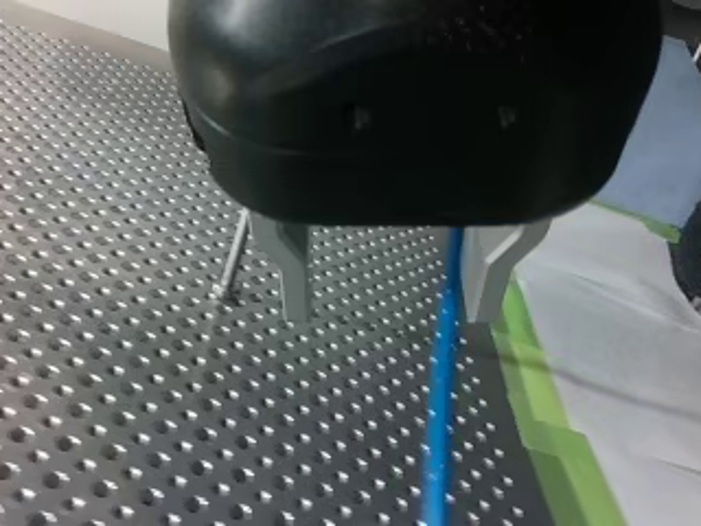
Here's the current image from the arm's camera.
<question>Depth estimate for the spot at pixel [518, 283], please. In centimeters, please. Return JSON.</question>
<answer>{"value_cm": 57.8}</answer>
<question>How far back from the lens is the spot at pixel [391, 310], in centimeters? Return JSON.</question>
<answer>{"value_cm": 47.4}</answer>
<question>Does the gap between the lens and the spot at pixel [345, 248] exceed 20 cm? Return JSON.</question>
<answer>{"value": true}</answer>
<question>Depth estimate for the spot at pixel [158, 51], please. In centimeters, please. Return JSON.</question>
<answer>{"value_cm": 71.8}</answer>
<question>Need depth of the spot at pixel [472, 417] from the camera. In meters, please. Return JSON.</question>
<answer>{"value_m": 0.408}</answer>
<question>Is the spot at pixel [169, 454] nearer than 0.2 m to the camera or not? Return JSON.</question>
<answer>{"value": false}</answer>
